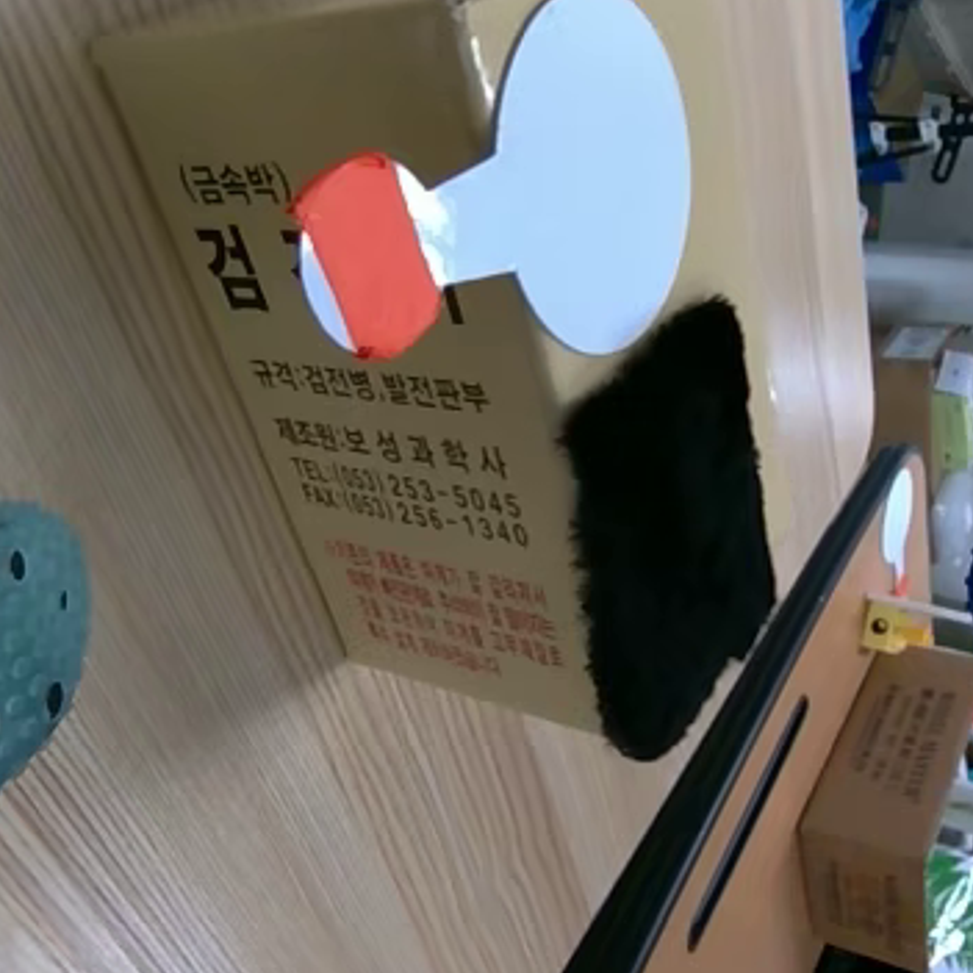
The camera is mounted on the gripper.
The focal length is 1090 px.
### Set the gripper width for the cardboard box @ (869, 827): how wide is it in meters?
Around 0.077 m.

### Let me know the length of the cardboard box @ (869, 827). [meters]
Around 0.208 m.

